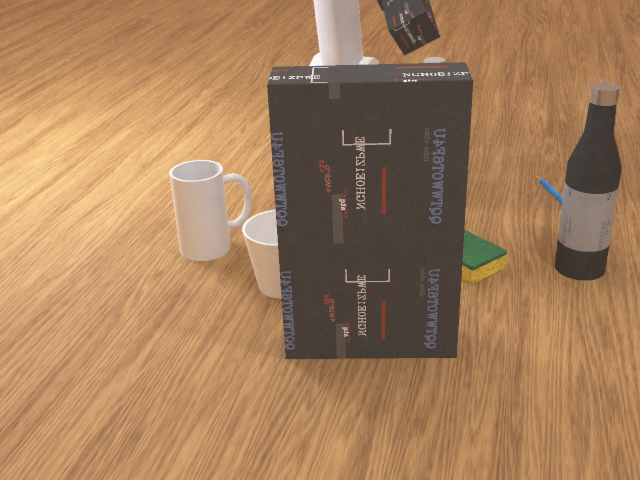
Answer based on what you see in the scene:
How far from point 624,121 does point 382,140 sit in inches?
33.28

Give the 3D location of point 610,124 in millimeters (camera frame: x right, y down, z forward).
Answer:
(320, -127, 889)

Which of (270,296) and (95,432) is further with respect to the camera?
(270,296)

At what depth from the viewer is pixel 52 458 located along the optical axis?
0.736 metres

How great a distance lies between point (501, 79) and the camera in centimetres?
164.3

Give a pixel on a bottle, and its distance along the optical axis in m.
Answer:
[590,191], 0.913 m

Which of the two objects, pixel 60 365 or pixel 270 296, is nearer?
pixel 60 365

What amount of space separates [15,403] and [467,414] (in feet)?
1.462

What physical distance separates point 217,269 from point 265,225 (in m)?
0.092

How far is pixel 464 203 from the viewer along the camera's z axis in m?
0.757

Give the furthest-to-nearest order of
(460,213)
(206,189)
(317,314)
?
(206,189)
(317,314)
(460,213)

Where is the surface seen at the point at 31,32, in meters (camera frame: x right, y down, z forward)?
(-0.755, -0.543, 2.112)

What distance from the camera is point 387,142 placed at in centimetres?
73.0

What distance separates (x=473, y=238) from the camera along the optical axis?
101.4cm

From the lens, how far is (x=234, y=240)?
3.561ft

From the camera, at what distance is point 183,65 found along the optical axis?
1805 millimetres

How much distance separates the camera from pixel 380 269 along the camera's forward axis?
2.609 ft

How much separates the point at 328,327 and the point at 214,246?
10.36 inches
